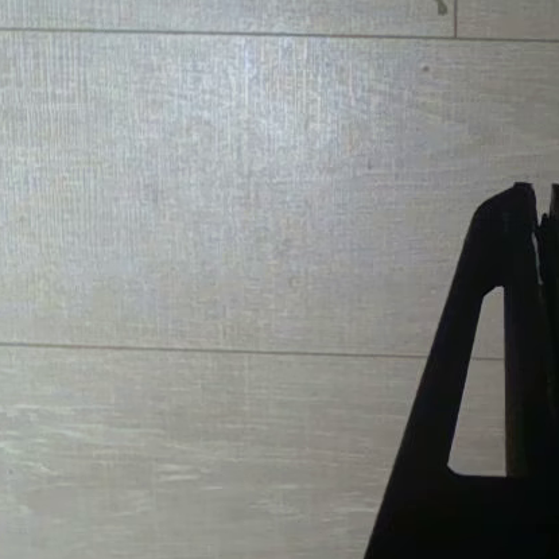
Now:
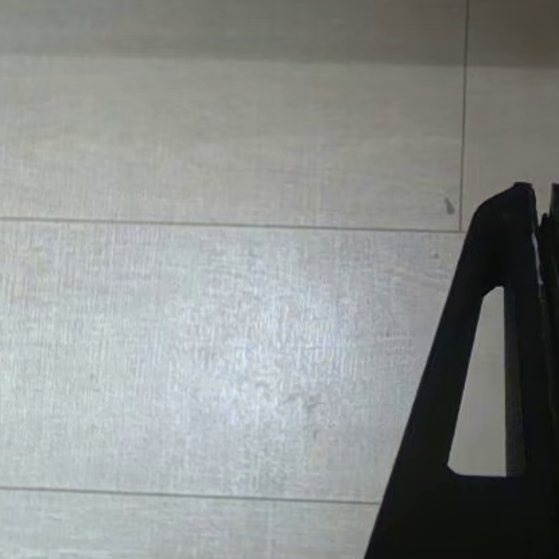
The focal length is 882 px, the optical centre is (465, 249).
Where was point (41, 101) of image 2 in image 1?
out of view
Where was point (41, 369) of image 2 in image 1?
out of view
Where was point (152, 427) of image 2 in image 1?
[101, 276]
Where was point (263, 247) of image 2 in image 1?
[209, 60]
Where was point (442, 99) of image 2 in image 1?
out of view
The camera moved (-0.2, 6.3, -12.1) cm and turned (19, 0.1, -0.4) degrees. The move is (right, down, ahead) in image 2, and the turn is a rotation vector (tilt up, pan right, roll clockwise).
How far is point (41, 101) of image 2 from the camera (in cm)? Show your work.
Match in image 1: out of view, so can't triangulate
Depth by eye ≈ 65.5 cm
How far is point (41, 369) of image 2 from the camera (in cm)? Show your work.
Match in image 1: out of view, so can't triangulate
Depth by eye ≈ 63.6 cm
